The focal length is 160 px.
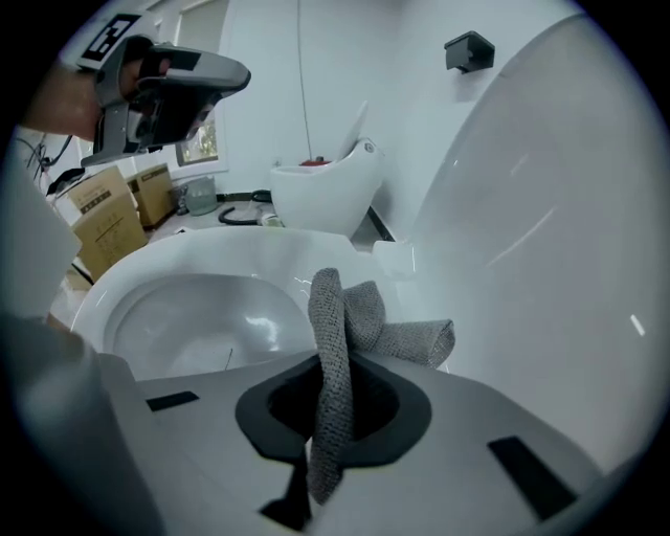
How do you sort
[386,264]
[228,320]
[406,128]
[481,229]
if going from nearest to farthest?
[481,229]
[386,264]
[228,320]
[406,128]

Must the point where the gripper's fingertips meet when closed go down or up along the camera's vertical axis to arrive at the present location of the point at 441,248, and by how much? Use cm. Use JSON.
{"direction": "up", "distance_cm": 7.9}

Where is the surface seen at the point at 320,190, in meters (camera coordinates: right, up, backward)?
(-0.102, 0.431, -0.811)

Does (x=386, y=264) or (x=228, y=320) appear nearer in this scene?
(x=386, y=264)

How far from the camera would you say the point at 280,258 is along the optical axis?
21.4cm

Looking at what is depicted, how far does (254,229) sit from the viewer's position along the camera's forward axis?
0.233 meters

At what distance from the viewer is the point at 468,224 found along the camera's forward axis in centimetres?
14.6

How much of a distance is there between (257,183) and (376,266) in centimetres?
188.6

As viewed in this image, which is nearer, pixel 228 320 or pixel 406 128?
pixel 228 320

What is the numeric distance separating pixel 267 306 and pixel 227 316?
9.5 centimetres

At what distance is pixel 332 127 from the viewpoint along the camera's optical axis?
1232 mm

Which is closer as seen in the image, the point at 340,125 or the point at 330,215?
the point at 330,215

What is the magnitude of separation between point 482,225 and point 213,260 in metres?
0.355

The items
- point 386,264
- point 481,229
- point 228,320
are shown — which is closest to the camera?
point 481,229

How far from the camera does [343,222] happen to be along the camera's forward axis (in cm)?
96.4

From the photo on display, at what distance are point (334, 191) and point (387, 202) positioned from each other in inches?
21.38

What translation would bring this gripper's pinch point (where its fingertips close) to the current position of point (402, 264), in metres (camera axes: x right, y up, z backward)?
(0.094, 0.059, -0.105)

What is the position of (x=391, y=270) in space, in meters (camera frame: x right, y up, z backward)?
(0.069, -0.002, -0.207)

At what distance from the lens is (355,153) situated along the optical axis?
0.707m

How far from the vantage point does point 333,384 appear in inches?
2.91

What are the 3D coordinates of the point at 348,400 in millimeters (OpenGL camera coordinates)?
(5, -71, -72)

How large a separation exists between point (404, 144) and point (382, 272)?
3.709 ft

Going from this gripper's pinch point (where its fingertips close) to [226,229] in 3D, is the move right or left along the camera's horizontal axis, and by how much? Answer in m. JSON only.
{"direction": "left", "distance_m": 0.182}

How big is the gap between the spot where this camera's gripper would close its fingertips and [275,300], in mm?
146

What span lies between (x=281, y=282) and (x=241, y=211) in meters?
1.576

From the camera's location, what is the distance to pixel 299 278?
0.200 m

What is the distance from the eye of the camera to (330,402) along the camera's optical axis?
7.0cm
